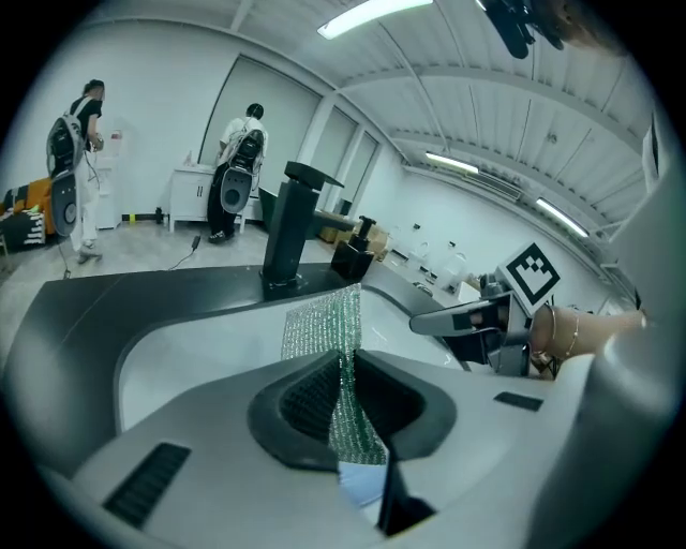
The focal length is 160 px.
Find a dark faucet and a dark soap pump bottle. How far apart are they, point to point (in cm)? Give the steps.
Dark faucet: at (294, 218), depth ≈ 20.1 cm
Dark soap pump bottle: at (351, 262), depth ≈ 34.7 cm
Gap across the image ≈ 9.5 cm
Depth gap = 34.7 − 20.1 = 14.6 cm
Distance = √(gap across the image² + depth gap²) = √(9.5² + 14.6²) = 17.4 cm
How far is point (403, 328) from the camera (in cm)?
32.6
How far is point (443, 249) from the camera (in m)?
3.67
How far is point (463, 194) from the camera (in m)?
3.23
